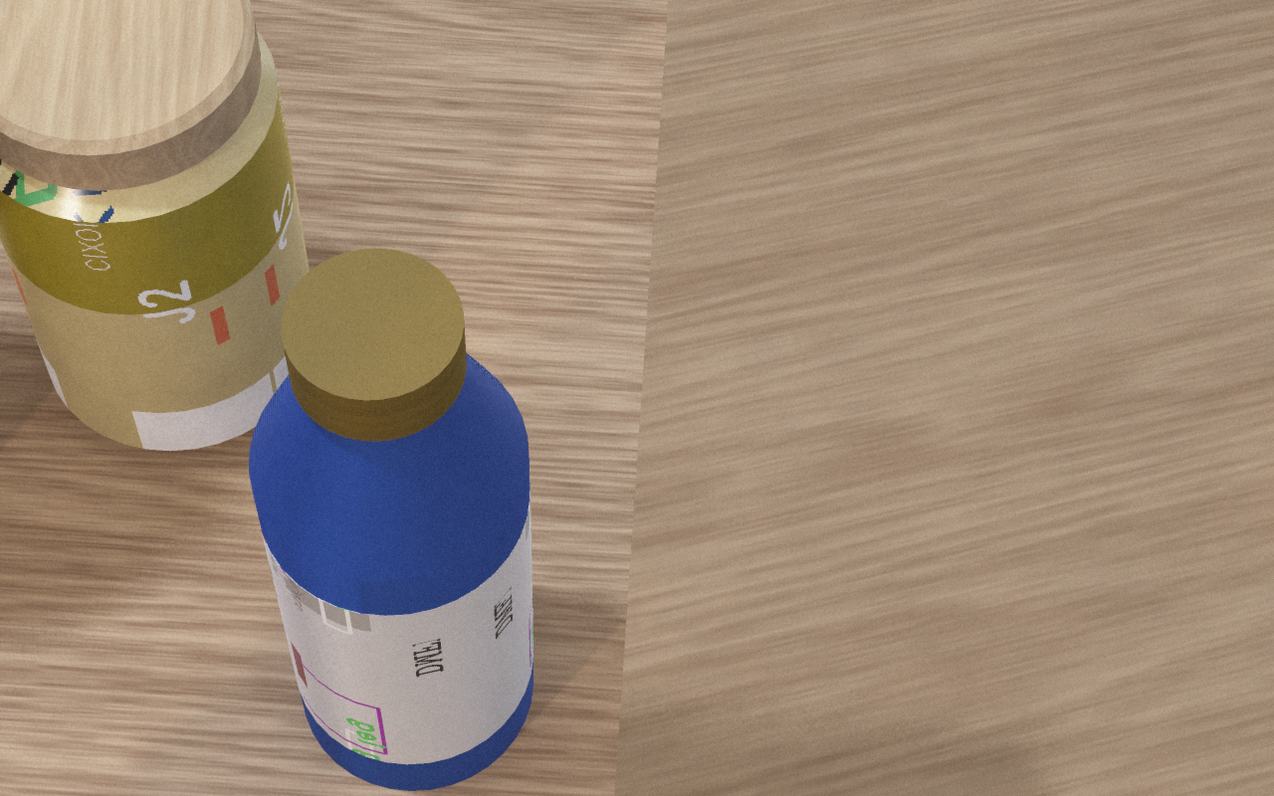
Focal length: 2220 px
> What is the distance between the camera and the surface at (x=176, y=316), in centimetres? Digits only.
46.2
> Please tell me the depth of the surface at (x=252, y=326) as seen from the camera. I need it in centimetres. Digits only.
48.0
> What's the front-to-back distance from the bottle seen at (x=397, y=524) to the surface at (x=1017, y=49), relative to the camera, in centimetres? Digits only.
117.3
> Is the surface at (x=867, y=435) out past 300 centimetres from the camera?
No.
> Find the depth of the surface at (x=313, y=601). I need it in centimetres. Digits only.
40.3
